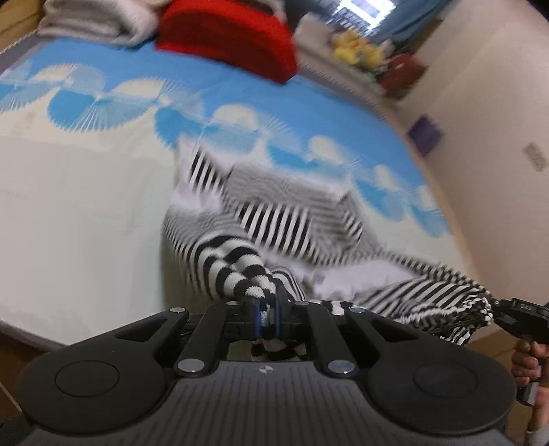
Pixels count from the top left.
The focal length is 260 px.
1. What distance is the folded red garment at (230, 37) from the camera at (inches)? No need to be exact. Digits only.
29
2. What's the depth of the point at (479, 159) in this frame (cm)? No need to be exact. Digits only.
112
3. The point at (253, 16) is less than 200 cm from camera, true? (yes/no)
Yes
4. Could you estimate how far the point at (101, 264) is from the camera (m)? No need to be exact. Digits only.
0.32
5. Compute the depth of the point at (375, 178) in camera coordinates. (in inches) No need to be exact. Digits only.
35
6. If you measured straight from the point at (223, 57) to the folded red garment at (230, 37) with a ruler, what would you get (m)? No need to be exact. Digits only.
0.10
